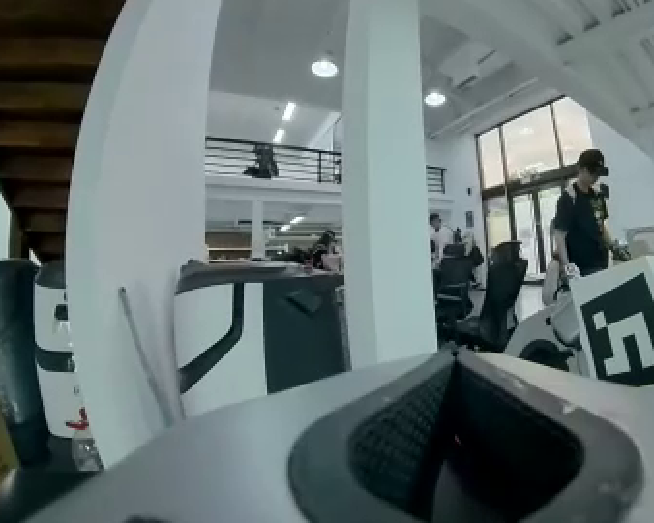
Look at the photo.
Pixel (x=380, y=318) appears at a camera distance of 84.4 cm.
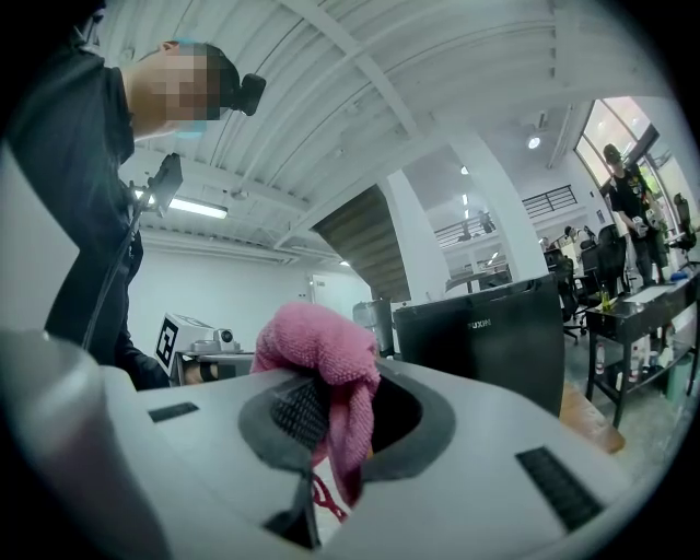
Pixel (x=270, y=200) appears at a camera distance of 187.6 cm.
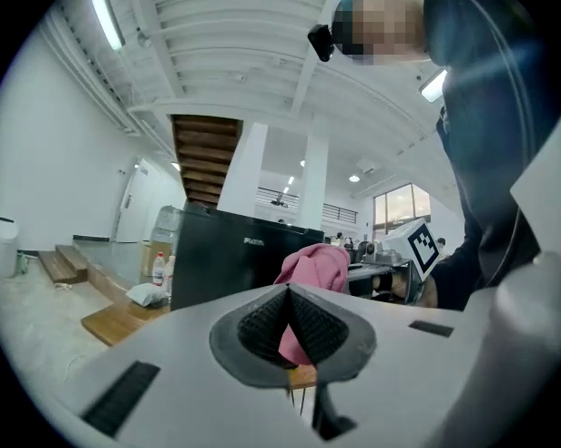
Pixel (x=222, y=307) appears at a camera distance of 7.5 cm.
